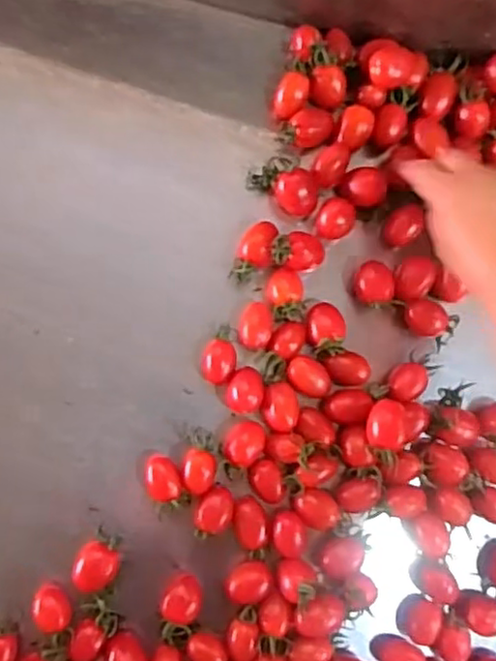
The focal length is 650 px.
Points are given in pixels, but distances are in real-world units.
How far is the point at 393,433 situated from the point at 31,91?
1.207 feet

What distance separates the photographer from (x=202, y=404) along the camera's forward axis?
502 millimetres

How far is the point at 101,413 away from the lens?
1.603 ft

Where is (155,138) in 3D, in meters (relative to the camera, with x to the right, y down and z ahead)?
(-0.071, -0.144, 0.496)

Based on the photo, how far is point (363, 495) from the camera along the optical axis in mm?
487

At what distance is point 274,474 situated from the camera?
0.484m

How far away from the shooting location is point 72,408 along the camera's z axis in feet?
1.601

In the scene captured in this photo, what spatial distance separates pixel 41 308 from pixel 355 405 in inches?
9.87

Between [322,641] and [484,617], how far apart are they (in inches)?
4.88

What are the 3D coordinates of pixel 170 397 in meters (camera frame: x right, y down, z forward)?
(-0.061, 0.053, 0.499)

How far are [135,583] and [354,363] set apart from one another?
0.770 feet

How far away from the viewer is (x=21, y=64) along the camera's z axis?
19.24 inches

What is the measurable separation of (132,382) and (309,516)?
0.549 ft

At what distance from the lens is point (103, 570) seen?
0.457 metres

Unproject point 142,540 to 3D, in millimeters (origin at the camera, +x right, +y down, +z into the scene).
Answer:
(-81, 160, 482)

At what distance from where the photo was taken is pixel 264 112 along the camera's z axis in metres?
0.530

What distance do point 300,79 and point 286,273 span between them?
0.149m

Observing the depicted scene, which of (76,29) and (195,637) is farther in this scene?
(76,29)

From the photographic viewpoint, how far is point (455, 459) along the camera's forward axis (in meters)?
0.499

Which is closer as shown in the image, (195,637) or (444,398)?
(195,637)
